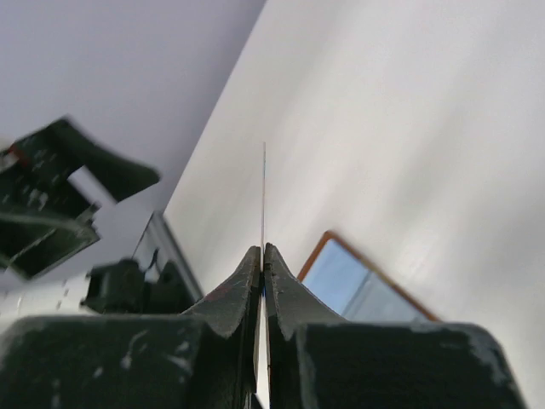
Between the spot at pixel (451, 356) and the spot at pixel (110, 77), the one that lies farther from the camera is the spot at pixel (110, 77).
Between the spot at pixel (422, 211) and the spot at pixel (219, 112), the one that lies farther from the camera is the spot at pixel (219, 112).
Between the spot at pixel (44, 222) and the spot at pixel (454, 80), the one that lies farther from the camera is the spot at pixel (454, 80).
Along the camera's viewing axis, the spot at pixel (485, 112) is 289 mm out.
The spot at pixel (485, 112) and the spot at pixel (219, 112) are 551 mm apart.
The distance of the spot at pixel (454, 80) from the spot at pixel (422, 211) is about 134 mm.
